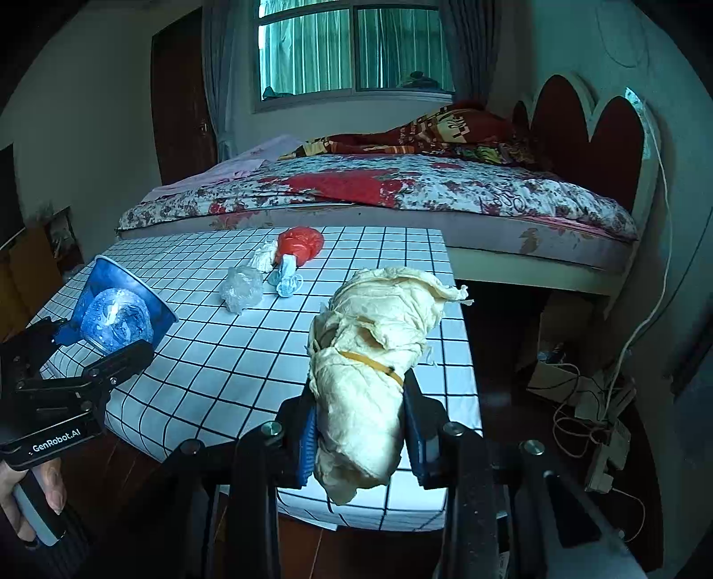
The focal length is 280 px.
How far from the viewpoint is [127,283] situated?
0.390ft

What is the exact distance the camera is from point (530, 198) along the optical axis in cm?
56.7

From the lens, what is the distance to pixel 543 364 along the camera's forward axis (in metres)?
0.635

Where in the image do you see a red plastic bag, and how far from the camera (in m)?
[301,245], 0.442 m

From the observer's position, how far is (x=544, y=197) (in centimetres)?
56.1

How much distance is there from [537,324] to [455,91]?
1.712m

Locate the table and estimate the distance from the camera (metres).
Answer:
[223,356], 0.296 metres

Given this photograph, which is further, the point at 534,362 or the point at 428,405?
the point at 534,362

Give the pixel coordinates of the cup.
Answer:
[120, 307]

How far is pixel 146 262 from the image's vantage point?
0.547 m

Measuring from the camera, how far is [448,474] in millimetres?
64

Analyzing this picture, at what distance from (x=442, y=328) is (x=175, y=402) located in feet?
1.048

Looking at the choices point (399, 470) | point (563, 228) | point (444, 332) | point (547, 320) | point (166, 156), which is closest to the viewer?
point (399, 470)

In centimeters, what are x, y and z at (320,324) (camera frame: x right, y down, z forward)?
(-1.8, 0.8, 12.3)

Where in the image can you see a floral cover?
[401, 187]

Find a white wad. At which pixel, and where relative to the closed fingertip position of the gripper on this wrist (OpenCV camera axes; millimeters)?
[263, 258], offset (-164, -118, 314)

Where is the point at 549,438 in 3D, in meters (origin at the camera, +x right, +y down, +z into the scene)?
(0.528, 0.365, 0.557)

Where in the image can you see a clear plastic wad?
(243, 287)

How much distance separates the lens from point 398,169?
76.9 centimetres

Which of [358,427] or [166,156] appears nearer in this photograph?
[358,427]

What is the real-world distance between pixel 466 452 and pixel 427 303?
0.073 m

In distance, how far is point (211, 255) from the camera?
537mm

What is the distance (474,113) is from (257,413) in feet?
5.424
